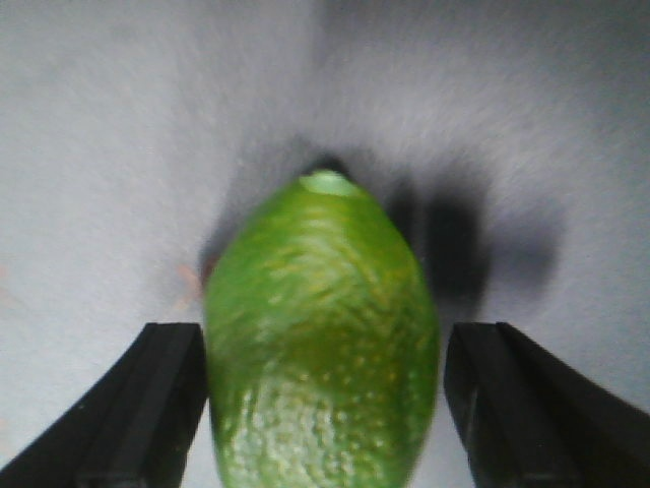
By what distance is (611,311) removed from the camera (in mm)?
137

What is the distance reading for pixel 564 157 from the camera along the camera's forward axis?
123 millimetres

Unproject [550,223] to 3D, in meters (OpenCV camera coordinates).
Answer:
(0.058, -0.001, 0.130)

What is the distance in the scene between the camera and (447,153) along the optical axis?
0.408 ft

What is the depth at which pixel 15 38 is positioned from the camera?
12.0cm

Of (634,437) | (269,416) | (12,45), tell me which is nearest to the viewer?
(634,437)

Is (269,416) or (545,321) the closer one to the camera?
(269,416)

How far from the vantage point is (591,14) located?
0.117 m

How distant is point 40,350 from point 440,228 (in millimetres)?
123

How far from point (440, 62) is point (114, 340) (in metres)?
0.120

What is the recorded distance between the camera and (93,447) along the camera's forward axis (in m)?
0.074

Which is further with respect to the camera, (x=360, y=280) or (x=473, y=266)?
(x=473, y=266)

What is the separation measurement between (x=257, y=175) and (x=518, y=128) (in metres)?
0.065

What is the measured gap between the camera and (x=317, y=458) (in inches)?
3.87

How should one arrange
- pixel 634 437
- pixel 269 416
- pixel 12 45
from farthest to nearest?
pixel 12 45 > pixel 269 416 > pixel 634 437

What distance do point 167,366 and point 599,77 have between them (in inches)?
4.47

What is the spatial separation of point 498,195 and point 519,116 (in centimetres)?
2.0

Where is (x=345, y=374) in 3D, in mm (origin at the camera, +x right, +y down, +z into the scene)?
(4, 29, 97)

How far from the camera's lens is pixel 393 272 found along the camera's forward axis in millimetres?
103

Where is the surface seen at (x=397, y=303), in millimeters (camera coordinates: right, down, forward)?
(15, 16, 102)

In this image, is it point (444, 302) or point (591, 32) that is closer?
point (591, 32)

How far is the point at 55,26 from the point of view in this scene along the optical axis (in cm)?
11.9

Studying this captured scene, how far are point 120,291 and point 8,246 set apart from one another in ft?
0.102
